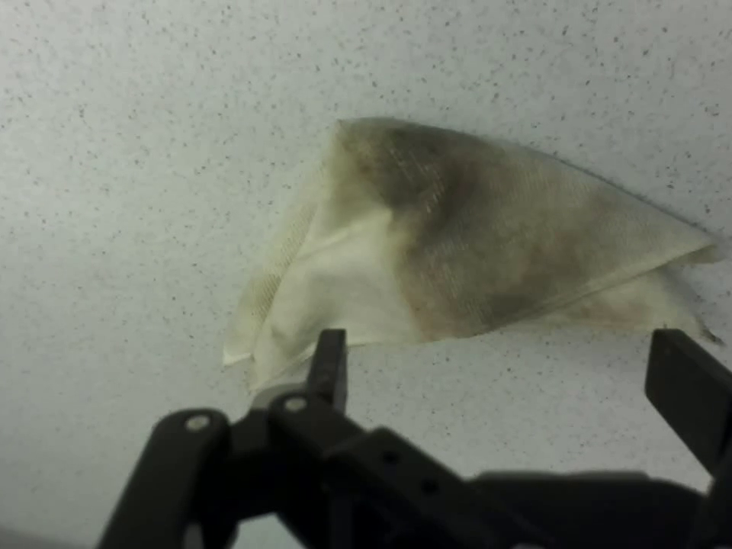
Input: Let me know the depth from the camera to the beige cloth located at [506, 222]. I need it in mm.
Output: approx. 245 mm
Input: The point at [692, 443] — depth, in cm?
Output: approx. 13.3 cm
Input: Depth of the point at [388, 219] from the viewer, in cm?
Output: approx. 25.4 cm
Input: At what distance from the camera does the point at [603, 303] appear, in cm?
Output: approx. 26.4 cm
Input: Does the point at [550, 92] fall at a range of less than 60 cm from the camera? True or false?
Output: true
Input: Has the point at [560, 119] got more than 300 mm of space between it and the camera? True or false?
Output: false
